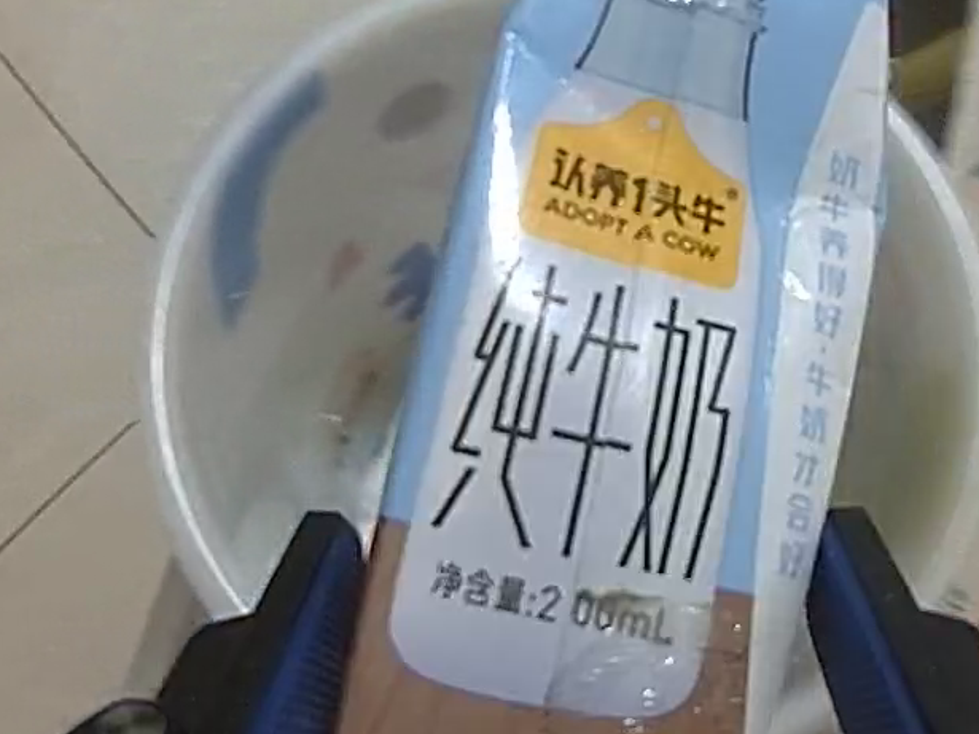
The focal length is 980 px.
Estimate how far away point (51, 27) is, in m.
0.52
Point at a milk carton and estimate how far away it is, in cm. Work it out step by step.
Pixel: (623, 339)
Opposite edges: (428, 310), (849, 405)
Size in the image = sqrt((849 - 428)^2 + (405 - 310)^2) = 432 px
Physical size: about 5.0 cm
Depth = focal length * physical size / size in the image = 980 * 5.0 / 432 = 11.3 cm
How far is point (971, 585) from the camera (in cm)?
19.7
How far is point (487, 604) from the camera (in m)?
0.10
